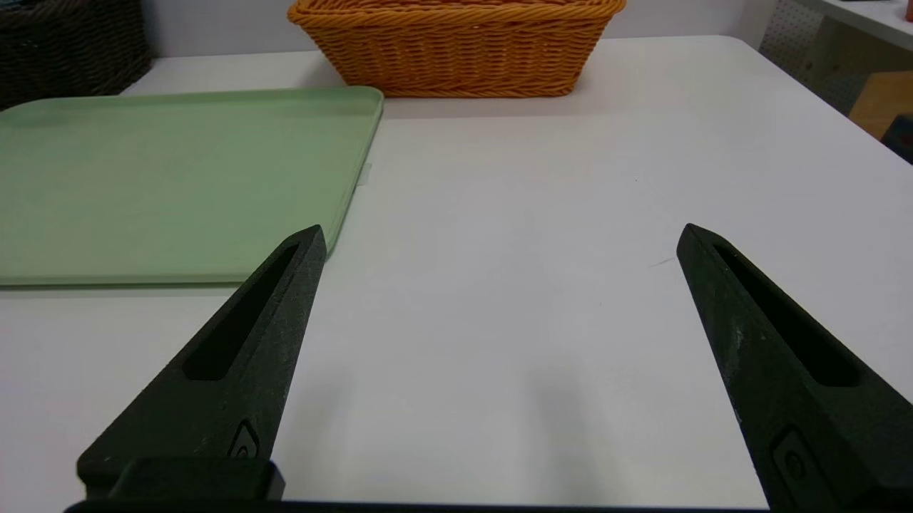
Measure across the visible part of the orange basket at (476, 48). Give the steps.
Real span ≈ 23.9 cm
Opposite edges: (320, 48), (592, 48)
Span in pixels = 592 - 320 = 272 px
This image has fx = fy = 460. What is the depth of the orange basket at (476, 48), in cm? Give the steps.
Depth = focal length * real span / span in pixels = 460 * 23.9 / 272 = 40.4 cm
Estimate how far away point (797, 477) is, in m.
0.071
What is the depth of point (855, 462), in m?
0.061
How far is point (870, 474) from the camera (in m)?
0.060
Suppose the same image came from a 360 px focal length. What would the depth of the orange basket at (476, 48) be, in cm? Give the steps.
Depth = focal length * real span / span in pixels = 360 * 23.9 / 272 = 31.6 cm
